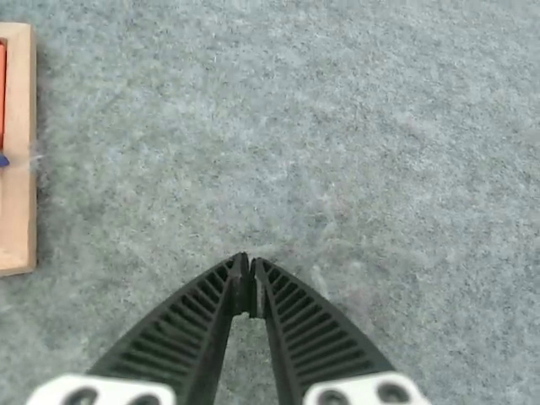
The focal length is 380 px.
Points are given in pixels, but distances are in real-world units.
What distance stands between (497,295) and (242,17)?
0.699ft

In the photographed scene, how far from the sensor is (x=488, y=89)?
258 mm

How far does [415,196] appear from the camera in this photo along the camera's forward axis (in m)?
0.21

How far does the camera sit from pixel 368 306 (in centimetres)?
18.1

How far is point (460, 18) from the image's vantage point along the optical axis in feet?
0.93

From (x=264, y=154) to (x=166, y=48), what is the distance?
8.2 centimetres

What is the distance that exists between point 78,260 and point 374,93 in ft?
0.61

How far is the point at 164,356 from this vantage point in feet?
0.30

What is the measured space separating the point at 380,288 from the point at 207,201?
93 millimetres

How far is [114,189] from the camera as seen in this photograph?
17.6 cm

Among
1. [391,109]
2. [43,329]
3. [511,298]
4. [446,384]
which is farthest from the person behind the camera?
[391,109]

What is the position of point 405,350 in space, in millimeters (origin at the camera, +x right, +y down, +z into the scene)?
(64, 70, 176)

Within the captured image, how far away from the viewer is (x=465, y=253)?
20.4cm

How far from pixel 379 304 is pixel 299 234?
49 mm

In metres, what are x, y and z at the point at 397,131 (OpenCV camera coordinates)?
(0.078, -0.040, 0.228)

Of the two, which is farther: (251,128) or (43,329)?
(251,128)

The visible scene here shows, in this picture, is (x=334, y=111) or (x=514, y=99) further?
(x=514, y=99)

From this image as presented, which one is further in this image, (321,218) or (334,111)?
(334,111)

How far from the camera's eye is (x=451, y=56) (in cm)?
26.3

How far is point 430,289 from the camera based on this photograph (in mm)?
191

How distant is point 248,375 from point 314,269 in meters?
0.06

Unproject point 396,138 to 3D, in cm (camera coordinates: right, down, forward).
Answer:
(7.7, -3.5, 22.5)

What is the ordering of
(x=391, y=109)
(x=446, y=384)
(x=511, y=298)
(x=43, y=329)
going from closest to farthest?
(x=43, y=329) < (x=446, y=384) < (x=511, y=298) < (x=391, y=109)
